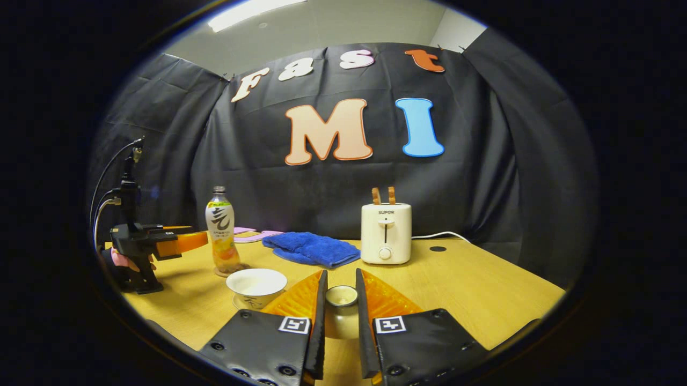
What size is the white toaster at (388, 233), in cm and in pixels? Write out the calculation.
True span ≈ 12.9 cm
Edges: (360, 233), (411, 233)
Apparent span = 411 − 360 = 51 px
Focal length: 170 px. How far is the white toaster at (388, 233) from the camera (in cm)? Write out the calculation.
Depth = focal length × true span / apparent span = 170 × 12.9 / 51 = 43.0 cm
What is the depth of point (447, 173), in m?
0.563
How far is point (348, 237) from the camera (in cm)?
72.4
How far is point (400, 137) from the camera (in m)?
0.633
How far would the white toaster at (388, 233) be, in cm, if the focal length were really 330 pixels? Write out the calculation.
Depth = focal length × true span / apparent span = 330 × 12.9 / 51 = 83.5 cm
